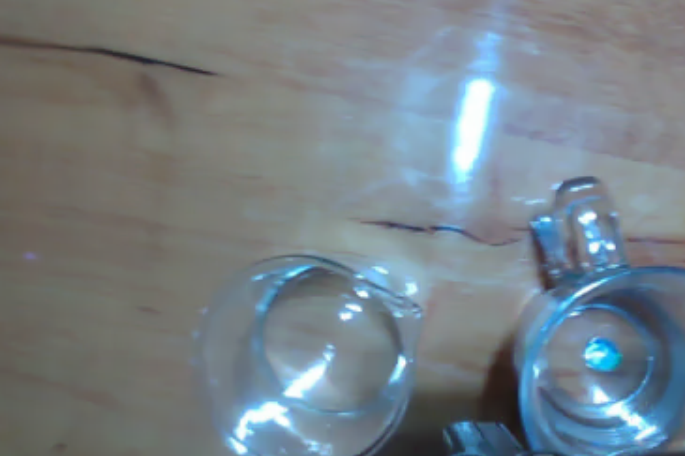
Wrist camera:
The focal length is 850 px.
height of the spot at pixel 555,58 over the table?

roughly 0.0 cm

